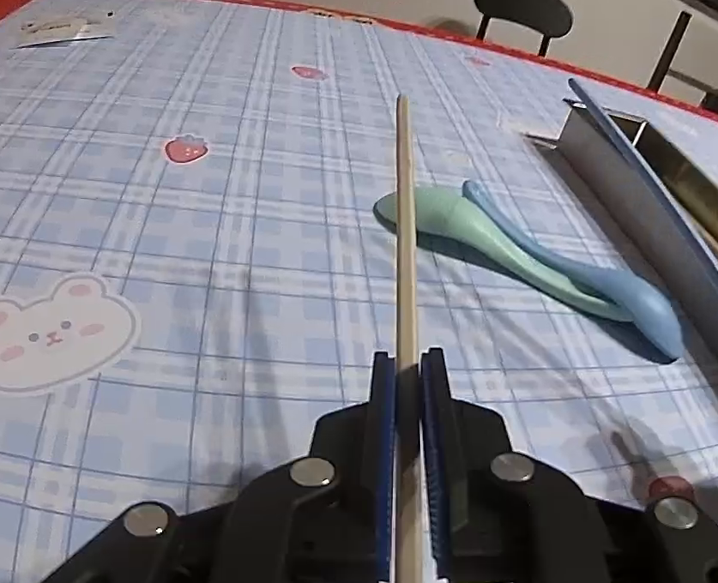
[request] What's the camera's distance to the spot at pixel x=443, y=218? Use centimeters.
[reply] ~25.2 cm.
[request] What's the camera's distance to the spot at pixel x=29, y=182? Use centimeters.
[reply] ~22.7 cm.
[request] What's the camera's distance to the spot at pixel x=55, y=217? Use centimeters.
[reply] ~21.5 cm.
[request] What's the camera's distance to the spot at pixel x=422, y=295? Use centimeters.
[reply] ~23.3 cm.
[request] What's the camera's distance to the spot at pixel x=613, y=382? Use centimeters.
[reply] ~21.6 cm.
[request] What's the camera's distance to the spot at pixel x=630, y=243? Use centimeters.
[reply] ~31.0 cm.
